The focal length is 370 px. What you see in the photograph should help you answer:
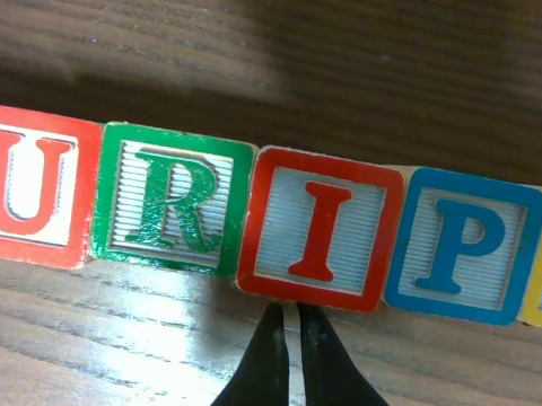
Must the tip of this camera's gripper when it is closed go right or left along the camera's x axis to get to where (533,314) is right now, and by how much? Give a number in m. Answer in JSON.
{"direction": "right", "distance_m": 0.052}

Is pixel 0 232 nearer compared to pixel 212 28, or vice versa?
pixel 0 232

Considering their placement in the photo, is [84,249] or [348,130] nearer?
[84,249]

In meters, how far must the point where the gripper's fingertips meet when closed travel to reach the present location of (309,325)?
0.018

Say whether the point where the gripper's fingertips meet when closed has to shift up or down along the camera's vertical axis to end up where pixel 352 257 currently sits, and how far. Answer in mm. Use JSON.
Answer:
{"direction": "up", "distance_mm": 23}

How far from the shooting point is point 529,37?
0.097 m

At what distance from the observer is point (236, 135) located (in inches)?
4.00

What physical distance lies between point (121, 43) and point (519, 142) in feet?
0.373

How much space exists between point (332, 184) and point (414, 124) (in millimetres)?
43

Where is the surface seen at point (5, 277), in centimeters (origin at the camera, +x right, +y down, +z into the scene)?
(-7.6, 2.2, 10.8)

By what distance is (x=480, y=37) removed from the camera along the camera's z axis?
9.8 centimetres

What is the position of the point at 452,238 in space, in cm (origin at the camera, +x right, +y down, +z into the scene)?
(3.7, 0.7, 7.4)

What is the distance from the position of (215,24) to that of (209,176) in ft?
0.164

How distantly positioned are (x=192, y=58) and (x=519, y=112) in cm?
9.2

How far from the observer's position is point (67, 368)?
0.110 metres

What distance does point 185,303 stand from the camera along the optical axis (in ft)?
0.352

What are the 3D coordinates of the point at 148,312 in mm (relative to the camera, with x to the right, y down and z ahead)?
(-35, 32, 108)

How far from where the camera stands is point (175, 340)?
0.109 meters

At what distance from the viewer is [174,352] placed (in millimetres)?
109

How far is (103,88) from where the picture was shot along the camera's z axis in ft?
0.331

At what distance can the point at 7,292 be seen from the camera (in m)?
0.108

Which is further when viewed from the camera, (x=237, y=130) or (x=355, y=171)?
(x=237, y=130)

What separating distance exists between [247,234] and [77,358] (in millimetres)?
75

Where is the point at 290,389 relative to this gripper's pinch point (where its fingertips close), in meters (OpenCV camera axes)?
(0.003, 0.022, 0.015)
